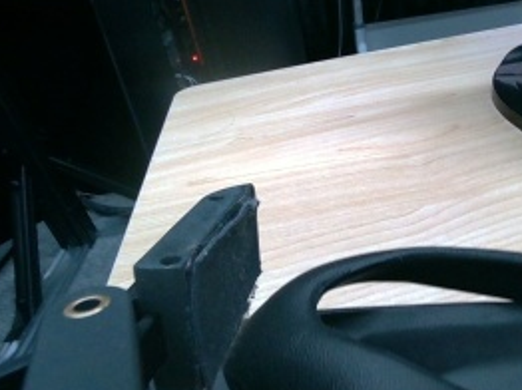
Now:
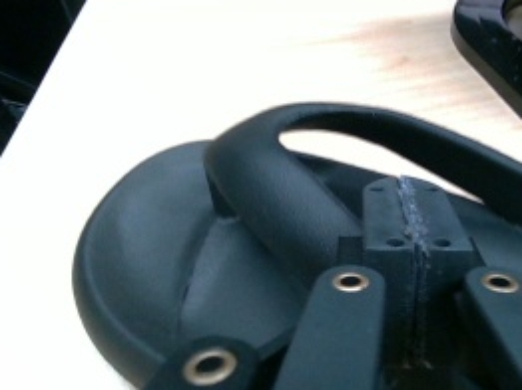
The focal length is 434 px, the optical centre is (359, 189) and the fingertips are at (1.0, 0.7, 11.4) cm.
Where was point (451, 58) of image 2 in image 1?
[496, 122]
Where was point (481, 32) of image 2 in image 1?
[521, 97]
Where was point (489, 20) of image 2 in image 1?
out of view
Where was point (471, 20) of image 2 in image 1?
[510, 88]
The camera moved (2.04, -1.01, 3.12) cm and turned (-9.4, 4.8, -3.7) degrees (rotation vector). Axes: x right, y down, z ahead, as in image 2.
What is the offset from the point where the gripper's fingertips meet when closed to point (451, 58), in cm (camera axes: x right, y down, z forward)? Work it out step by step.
In image 1: (496, 122)
Lens distortion: small
With the camera's turn undone = (496, 122) rotated by (9.4, -4.8, 3.7) degrees = (468, 57)
Shift in x = 468 - 451 = 17 px
Pixels from centre = 468 - 359 = 109 px
Depth = (focal length * move right - pixels from centre * move ahead) / shift = (434 * 2.04 - 109 * 3.12) / 17 = (885.36 - 340.08) / 17 = 545.28 / 17 = 32.1 cm
Right of the camera = (x - centre x) * depth / focal length = (451 - 359) * 32.1 / 434 = 6.8 cm
Down from the camera = (y - centre y) * depth / focal length = (58 - 189) * 32.1 / 434 = -9.7 cm
From the fingertips = (right, down, depth) - fingertips = (6.8, -9.7, 32.1) - (1.0, 0.7, 11.4) = (5.8, -10.4, 20.7) cm
Is that point where the fingertips would close? no
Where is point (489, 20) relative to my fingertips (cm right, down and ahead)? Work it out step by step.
In image 1: out of view, so can't triangulate
Depth by eye ~ 32.7 cm
Right of the camera = (x - centre x) * depth / focal length = (489 - 359) * 32.7 / 434 = 9.8 cm
Down from the camera = (y - centre y) * depth / focal length = (20 - 189) * 32.7 / 434 = -12.7 cm
From the fingertips = (right, down, depth) - fingertips = (9.8, -12.7, 32.7) - (1.0, 0.7, 11.4) = (8.8, -13.4, 21.3) cm
Is that point where the fingertips would close? no
